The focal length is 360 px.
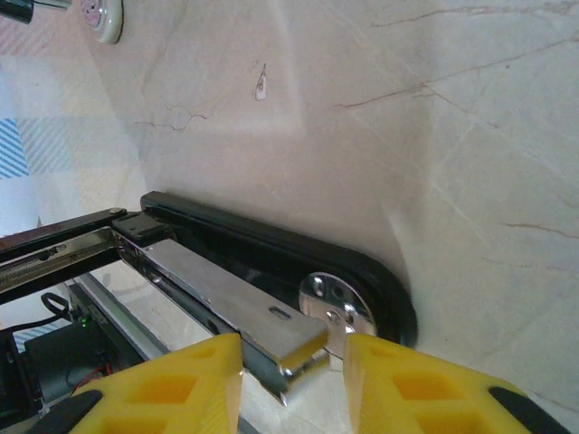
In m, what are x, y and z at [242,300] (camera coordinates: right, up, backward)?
(-0.013, -0.025, -0.108)

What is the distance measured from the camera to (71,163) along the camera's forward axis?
32.0cm

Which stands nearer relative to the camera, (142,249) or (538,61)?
(538,61)

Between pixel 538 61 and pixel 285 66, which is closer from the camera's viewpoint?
pixel 538 61

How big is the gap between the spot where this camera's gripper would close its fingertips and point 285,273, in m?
0.029

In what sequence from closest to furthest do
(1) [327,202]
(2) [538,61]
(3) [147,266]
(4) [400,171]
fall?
(2) [538,61] → (4) [400,171] → (1) [327,202] → (3) [147,266]

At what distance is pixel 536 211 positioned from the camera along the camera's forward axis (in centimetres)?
7.0

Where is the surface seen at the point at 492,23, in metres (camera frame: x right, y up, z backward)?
(0.040, 0.038, -0.069)

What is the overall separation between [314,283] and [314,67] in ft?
0.206

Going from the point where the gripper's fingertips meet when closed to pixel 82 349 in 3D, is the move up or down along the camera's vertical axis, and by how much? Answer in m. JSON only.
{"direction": "down", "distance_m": 0.091}

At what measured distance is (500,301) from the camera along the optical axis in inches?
3.12

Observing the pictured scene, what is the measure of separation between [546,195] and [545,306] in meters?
0.023

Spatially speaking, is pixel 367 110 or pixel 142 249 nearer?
pixel 367 110

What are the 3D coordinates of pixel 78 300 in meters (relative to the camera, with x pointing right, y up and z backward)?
(-0.236, -0.094, -0.403)

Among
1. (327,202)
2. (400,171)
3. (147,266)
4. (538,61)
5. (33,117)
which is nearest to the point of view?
(538,61)

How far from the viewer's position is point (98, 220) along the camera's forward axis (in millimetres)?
175

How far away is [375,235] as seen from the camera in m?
0.100

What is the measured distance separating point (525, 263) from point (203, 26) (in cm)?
13.1

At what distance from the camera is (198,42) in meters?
0.139

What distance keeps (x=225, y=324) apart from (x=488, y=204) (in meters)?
0.074

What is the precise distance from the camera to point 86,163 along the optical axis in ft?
0.935

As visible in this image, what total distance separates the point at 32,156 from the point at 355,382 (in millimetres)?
516

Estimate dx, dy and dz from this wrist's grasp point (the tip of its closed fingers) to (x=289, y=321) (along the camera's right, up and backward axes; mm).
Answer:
(0, 7, -4)

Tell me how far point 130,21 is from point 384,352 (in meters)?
0.189

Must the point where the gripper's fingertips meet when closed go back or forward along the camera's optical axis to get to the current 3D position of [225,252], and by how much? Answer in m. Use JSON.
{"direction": "forward", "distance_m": 0.048}

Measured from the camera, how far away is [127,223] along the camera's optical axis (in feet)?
0.548

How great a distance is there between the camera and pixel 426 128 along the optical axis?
82mm
